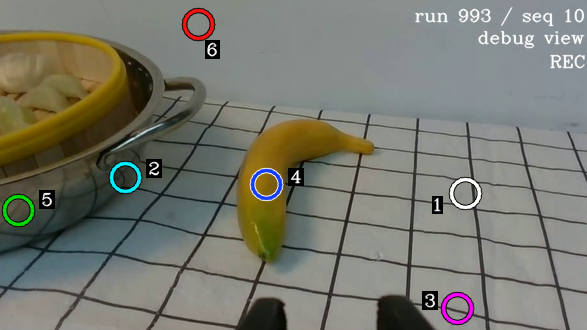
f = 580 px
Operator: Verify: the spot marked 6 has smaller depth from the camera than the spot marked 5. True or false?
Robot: false
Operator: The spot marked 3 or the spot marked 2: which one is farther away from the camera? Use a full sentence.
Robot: Of the spot marked 3 and the spot marked 2, the more distant from the viewpoint is the spot marked 2.
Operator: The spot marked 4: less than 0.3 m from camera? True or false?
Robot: false
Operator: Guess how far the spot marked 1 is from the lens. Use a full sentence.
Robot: The distance between the camera and the spot marked 1 comes out to 0.463 m.
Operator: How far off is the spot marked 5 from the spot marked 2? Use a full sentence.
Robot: Going straight from the spot marked 2 to the spot marked 5 covers 0.087 m.
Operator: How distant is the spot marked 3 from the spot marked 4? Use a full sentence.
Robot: Measured in 3D, the distance from the spot marked 4 to the spot marked 3 is 0.155 m.
